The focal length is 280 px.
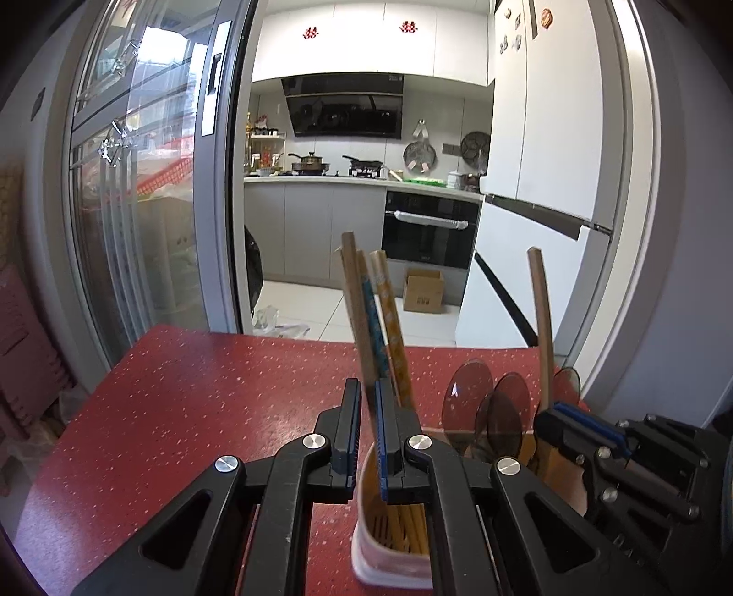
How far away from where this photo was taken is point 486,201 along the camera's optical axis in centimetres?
111.2

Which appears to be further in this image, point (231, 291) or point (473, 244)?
point (473, 244)

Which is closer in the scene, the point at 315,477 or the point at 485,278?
the point at 315,477

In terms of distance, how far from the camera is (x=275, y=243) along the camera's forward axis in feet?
6.251

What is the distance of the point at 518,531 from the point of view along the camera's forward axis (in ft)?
0.138

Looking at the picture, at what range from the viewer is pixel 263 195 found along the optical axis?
1.746 meters

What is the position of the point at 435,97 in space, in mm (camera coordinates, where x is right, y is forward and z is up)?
(510, 1688, 1686)

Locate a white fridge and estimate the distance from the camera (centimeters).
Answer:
(544, 137), 51.9 centimeters

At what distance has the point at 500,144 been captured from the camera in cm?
89.3

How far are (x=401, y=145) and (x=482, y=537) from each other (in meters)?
2.323

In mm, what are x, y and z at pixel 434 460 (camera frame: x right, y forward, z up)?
(18, 70, -41)

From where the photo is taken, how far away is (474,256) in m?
1.263

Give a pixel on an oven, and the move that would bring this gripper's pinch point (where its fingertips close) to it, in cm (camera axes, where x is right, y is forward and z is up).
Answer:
[430, 229], offset (38.7, 158.4, 57.3)

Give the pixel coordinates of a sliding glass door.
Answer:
[137, 183]

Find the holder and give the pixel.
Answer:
(366, 523)

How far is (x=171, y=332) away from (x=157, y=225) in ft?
0.878

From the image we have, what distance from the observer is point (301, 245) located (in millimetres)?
1890

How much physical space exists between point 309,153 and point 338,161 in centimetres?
27.2

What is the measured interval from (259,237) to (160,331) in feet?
5.374

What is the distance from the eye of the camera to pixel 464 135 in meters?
1.808

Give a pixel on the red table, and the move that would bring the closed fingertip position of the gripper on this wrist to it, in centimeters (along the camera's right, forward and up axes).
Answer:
[192, 404], offset (-22.4, 16.4, -8.0)

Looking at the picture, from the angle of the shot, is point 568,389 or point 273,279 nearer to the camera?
point 568,389

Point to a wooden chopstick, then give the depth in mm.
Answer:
(355, 302), 132 mm
